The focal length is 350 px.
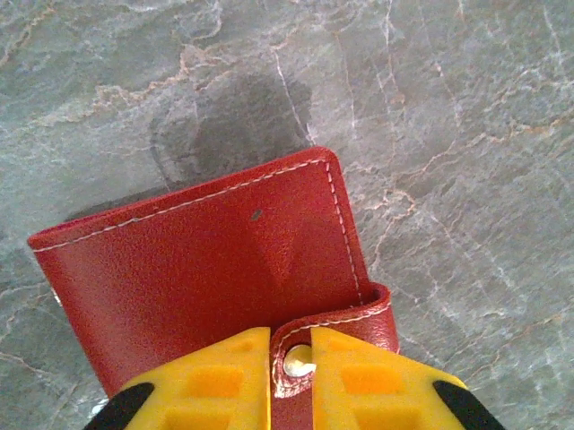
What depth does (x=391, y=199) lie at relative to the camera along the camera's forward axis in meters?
0.102

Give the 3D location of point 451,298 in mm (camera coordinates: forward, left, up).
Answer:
(112, -52, -28)

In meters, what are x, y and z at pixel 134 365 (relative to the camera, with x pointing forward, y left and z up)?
(0.091, 0.041, -0.040)

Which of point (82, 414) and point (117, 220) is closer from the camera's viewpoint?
point (117, 220)

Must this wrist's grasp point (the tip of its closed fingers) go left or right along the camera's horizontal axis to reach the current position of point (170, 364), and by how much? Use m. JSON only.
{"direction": "left", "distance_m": 0.025}

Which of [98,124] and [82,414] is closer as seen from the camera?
[98,124]

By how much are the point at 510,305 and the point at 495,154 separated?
51 millimetres

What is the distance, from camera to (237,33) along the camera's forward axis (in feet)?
0.285

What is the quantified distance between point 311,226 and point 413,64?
0.051 m

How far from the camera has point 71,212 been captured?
94mm

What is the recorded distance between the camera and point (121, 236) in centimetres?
8.4

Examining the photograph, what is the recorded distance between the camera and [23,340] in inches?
3.99

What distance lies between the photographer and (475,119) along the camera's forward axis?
0.098 metres

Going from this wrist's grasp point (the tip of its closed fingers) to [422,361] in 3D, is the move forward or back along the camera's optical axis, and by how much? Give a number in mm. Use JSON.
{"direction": "forward", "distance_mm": 24}

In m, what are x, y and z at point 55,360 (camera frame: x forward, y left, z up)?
(0.104, 0.070, -0.044)

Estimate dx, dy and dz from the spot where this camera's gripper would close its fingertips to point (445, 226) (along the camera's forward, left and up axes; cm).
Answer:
(1.2, -4.6, 3.1)

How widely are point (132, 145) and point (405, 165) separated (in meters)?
0.075

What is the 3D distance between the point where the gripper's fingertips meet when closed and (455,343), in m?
0.060

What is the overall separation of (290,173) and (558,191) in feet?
0.279

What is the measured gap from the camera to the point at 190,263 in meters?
0.087

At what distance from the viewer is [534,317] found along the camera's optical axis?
118mm

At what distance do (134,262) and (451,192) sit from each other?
9.0 centimetres

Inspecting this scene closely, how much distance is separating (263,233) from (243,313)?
2.2 centimetres

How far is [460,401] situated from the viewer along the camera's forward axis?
0.058m

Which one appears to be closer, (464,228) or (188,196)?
(188,196)
